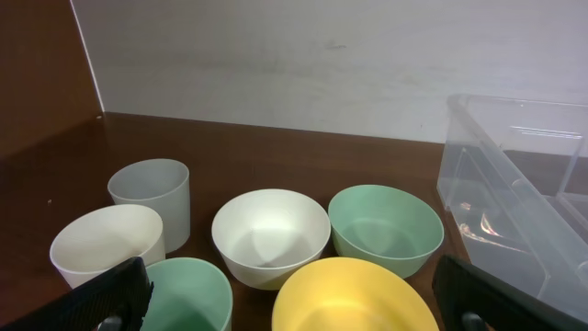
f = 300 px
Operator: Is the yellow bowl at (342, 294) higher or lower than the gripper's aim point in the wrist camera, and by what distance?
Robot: 14.8 cm down
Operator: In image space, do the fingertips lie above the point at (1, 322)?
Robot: yep
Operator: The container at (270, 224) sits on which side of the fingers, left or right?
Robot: left
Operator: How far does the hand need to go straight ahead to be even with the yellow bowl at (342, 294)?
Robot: ~11.8 cm
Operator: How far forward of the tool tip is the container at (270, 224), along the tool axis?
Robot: ~21.8 cm
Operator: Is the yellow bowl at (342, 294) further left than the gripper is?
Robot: nope
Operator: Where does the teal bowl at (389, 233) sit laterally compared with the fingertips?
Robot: 11.3 cm right
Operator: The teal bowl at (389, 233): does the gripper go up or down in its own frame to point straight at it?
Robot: down
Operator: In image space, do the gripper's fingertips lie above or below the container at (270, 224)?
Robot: below
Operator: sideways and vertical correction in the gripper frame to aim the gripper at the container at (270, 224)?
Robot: 2.9 cm left and 14.7 cm down
